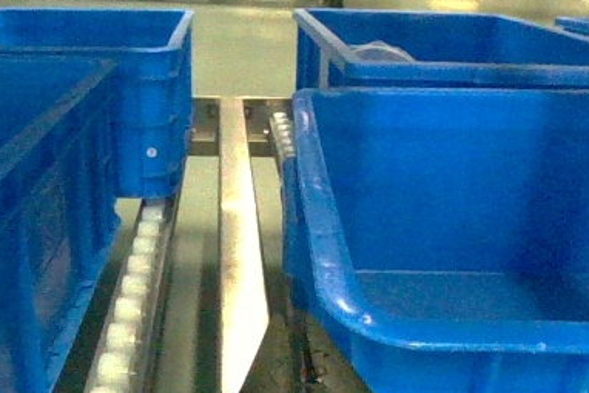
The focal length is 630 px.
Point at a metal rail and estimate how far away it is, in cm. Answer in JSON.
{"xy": [241, 264], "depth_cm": 54.3}
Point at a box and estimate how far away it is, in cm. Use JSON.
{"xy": [504, 389], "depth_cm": 19.0}
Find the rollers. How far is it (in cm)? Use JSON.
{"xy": [121, 342], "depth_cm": 46.0}
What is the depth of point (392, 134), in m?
0.490
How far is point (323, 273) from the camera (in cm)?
21.7
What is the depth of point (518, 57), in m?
0.934
